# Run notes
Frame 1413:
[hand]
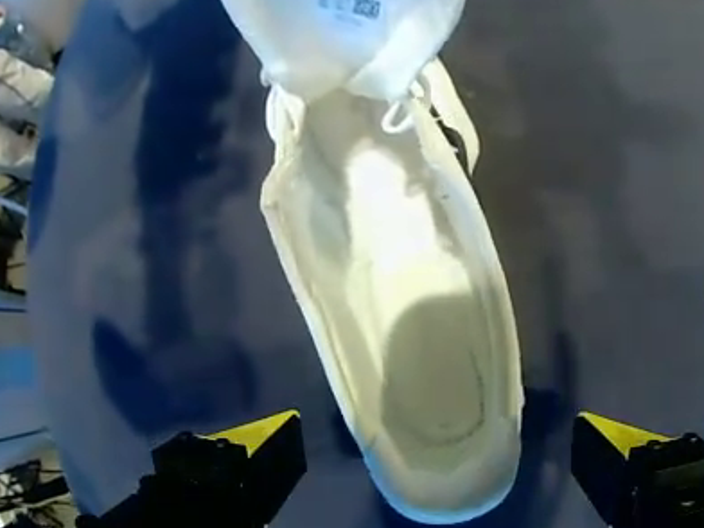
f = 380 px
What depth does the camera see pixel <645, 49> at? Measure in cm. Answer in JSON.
{"value_cm": 19.6}
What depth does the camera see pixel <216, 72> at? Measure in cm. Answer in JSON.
{"value_cm": 27.9}
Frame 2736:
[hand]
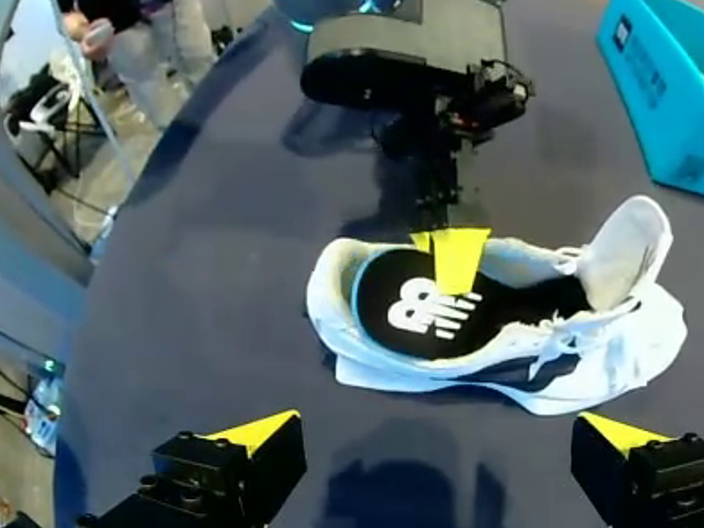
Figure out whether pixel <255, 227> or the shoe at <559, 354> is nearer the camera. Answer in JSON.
{"value": "shoe at <559, 354>"}
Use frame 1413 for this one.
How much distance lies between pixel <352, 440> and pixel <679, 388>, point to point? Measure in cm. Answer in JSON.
{"value_cm": 21.5}
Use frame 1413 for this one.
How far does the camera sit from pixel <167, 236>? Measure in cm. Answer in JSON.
{"value_cm": 26.5}
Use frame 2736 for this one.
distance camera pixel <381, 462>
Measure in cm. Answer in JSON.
{"value_cm": 25.2}
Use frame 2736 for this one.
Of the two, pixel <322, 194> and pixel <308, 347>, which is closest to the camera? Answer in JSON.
{"value": "pixel <308, 347>"}
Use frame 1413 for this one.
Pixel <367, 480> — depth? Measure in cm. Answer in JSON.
{"value_cm": 20.7}
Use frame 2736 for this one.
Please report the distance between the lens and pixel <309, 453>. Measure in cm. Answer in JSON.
{"value_cm": 26.3}
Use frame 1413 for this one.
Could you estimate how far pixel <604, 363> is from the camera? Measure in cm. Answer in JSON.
{"value_cm": 18.2}
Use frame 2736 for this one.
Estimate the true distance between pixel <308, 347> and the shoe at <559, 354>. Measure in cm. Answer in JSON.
{"value_cm": 19.2}
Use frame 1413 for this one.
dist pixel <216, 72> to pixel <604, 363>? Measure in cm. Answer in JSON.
{"value_cm": 36.1}
